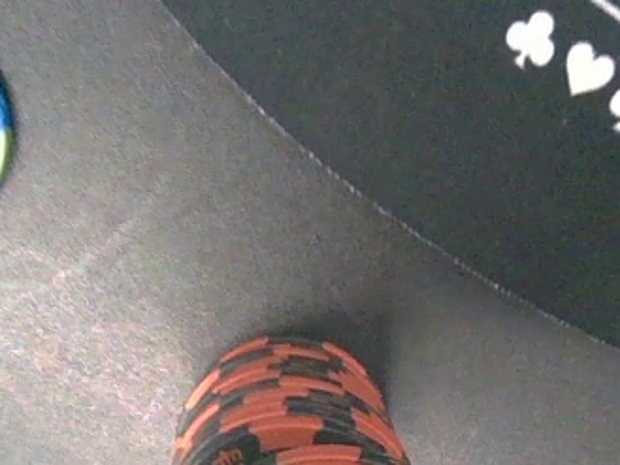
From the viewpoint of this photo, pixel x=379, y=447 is 10.6 cm away.
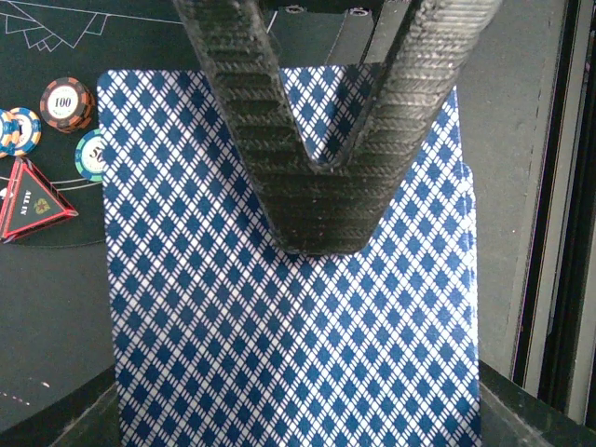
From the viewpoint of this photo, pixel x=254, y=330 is 6.3 cm away.
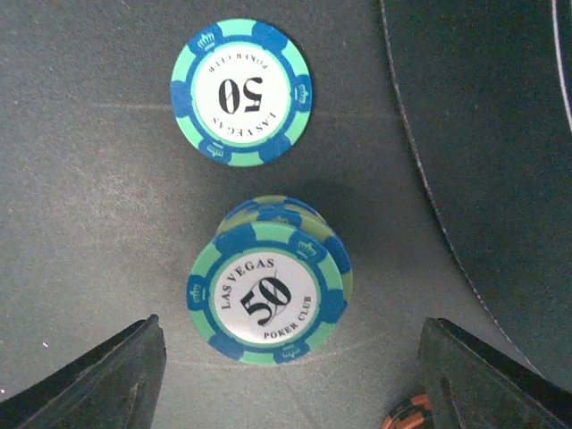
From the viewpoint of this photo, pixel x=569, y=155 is 10.5 cm away.
